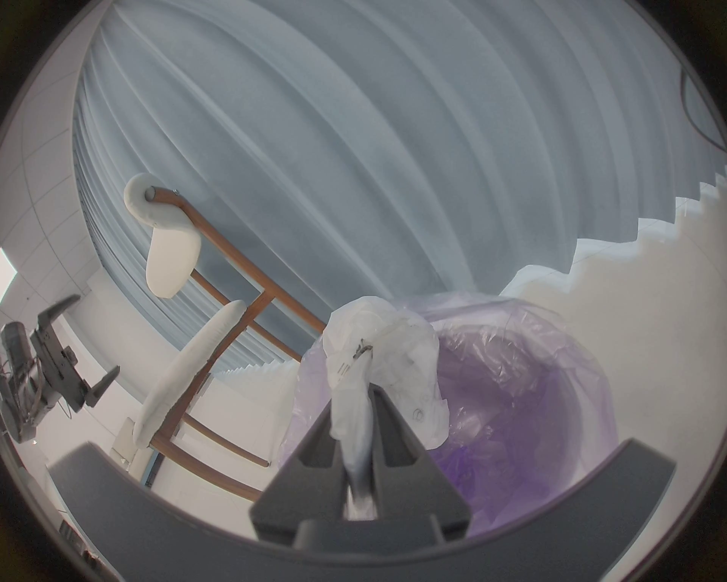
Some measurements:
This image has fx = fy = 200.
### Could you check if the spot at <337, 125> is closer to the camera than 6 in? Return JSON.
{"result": false}

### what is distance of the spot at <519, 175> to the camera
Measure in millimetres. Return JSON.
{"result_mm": 265}

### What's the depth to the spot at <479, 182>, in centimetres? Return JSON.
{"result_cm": 30.0}

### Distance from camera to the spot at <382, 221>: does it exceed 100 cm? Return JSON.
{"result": false}

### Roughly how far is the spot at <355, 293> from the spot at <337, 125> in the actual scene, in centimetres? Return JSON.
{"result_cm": 41.9}

